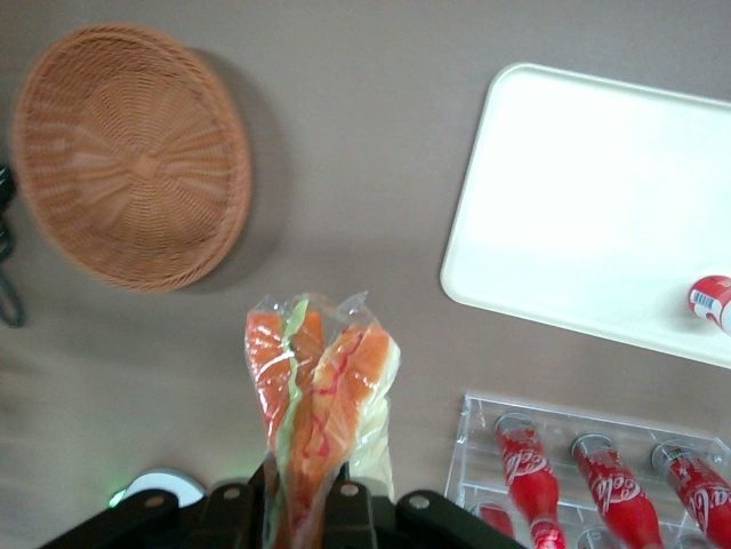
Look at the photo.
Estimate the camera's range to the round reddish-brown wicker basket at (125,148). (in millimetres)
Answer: 532 millimetres.
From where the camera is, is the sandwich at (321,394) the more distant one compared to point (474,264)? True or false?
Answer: False.
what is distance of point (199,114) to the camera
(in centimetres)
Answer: The camera is 50.7 centimetres from point (199,114).
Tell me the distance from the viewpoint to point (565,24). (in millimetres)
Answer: That's 440 millimetres.
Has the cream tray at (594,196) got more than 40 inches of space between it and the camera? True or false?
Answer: False.
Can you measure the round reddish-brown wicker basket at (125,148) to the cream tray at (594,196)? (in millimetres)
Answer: My estimate is 545 millimetres.
